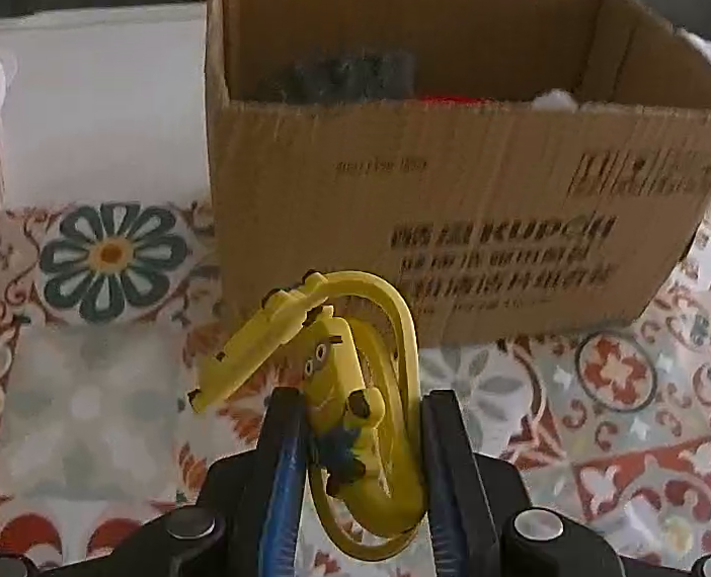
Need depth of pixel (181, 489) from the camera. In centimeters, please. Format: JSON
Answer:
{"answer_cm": 26.1}
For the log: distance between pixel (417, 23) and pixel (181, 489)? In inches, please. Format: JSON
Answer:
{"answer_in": 10.5}
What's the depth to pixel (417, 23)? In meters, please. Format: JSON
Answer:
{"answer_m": 0.321}
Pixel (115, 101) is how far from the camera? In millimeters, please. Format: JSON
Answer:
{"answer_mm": 441}
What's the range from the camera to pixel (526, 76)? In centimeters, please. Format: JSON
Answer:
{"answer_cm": 35.9}
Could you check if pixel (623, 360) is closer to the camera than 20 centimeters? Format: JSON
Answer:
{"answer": false}
